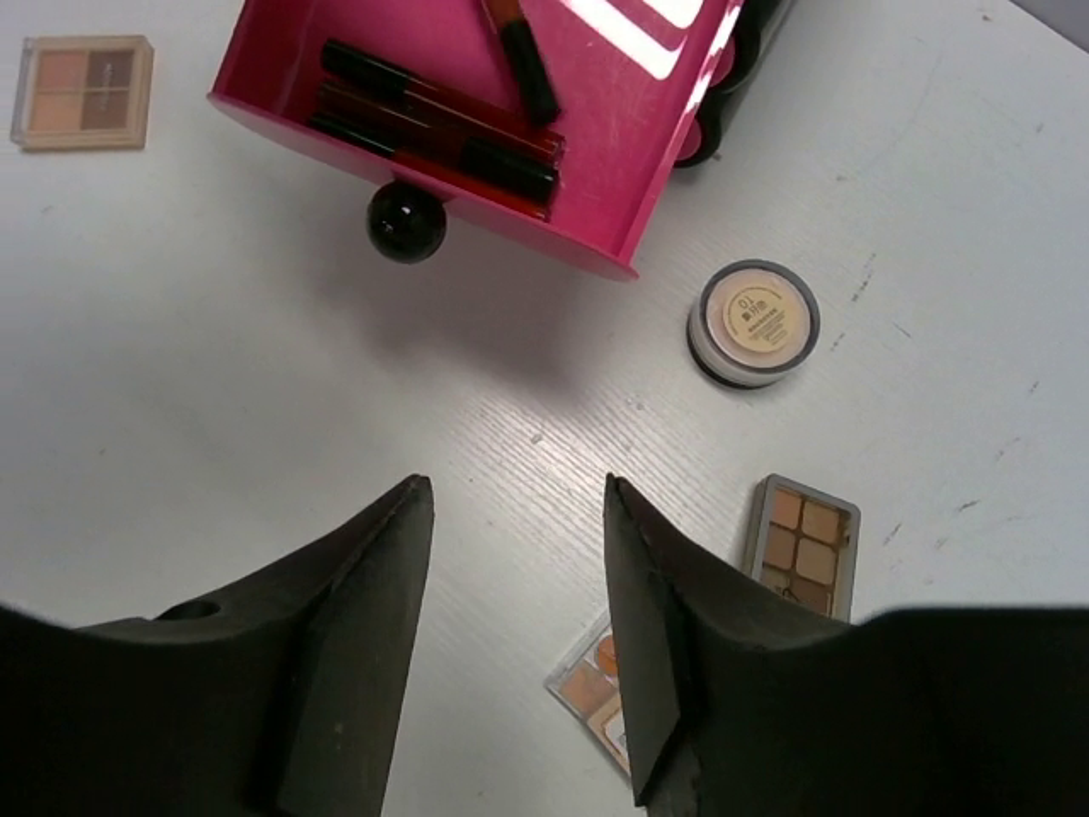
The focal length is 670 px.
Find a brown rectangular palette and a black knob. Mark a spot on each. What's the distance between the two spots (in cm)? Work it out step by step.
Brown rectangular palette: at (803, 531), depth ≈ 32.1 cm
Black knob: at (405, 217), depth ≈ 25.0 cm
Gap across the image ≈ 22.0 cm
Depth gap = 32.1 − 25.0 = 7.1 cm
Straight-line distance = √(gap across the image² + depth gap²) = √(22.0² + 7.1²) = 23.1 cm
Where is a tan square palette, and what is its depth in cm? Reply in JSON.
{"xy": [85, 85], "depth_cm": 37.9}
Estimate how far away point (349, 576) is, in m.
0.09
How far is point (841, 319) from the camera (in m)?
0.36
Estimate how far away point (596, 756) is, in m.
0.31
